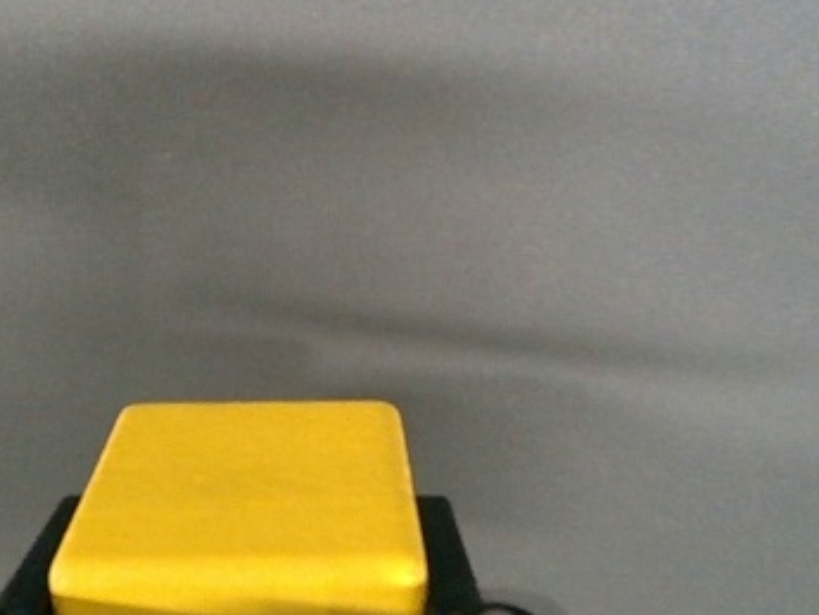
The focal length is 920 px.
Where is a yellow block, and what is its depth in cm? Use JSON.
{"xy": [238, 578], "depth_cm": 11.7}
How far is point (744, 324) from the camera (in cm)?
19.2
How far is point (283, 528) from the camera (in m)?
0.12
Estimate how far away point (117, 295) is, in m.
0.21
